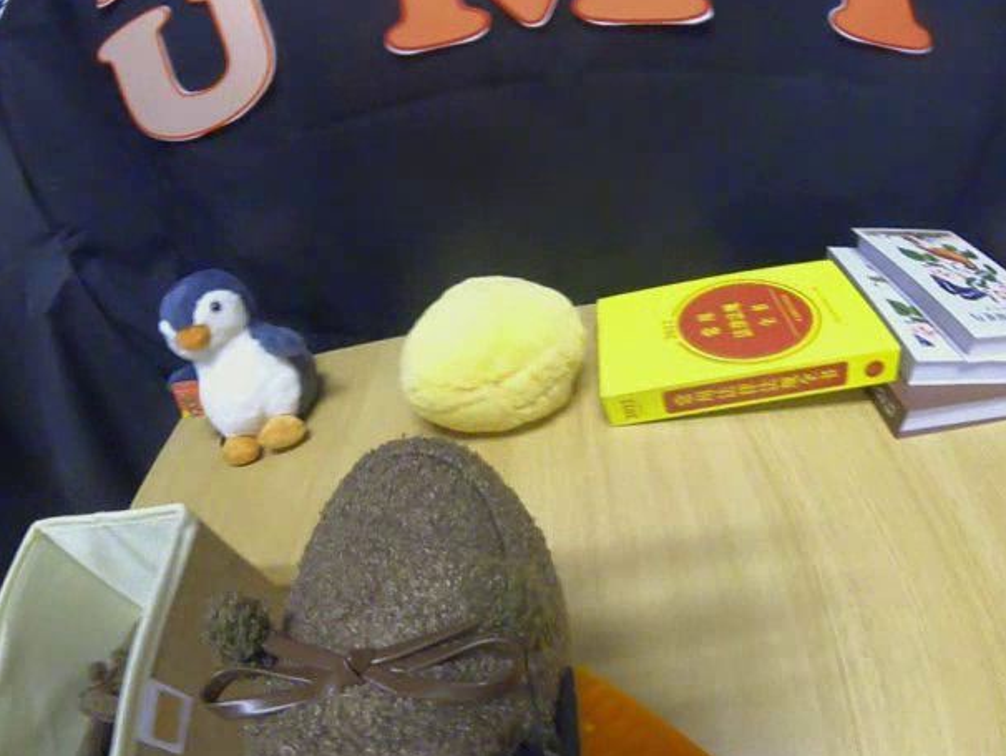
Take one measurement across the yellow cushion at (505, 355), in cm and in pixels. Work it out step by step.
Physical span: about 16.0 cm
Opposite edges: (400, 355), (586, 355)
Span in the image = 586 - 400 = 186 px
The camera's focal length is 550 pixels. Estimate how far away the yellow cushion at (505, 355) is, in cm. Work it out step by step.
Distance from the camera = focal length * physical span / span in the image = 550 * 16.0 / 186 = 47.3 cm
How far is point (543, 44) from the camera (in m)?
0.421
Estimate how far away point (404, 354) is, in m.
0.468
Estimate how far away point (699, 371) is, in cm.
44.1
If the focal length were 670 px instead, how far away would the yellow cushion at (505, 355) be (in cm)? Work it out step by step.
Distance from the camera = focal length * physical span / span in the image = 670 * 16.0 / 186 = 57.6 cm
